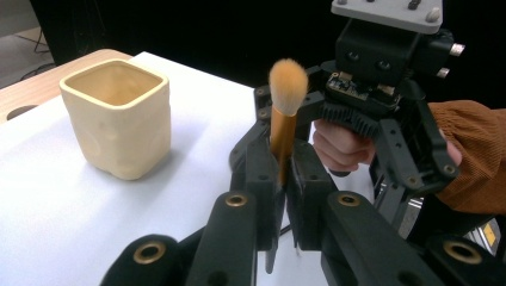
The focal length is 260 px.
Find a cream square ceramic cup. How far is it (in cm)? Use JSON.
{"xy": [115, 119], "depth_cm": 24.0}
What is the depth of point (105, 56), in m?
0.549
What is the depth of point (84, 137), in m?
0.269
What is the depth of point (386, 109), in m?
0.173
